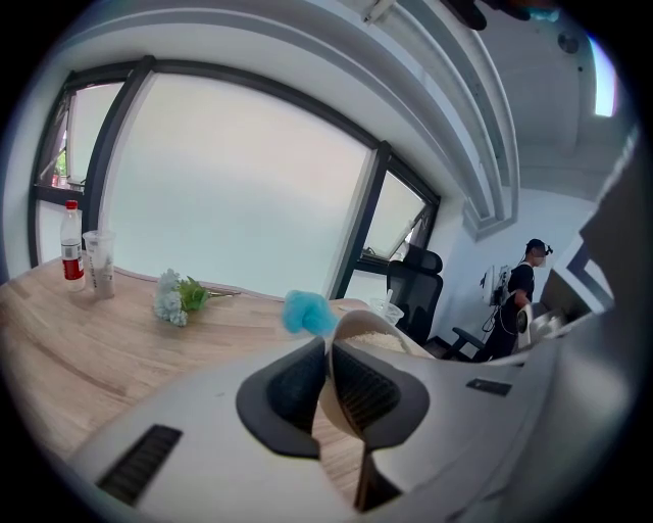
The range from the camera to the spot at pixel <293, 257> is 0.925 m.
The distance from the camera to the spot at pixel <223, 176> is 0.640 m.
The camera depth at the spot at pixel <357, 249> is 0.997 m.
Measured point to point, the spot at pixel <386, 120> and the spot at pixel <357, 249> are 0.816 m apart.
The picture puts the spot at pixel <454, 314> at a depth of 1.616 m.
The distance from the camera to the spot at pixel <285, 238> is 0.871 m.
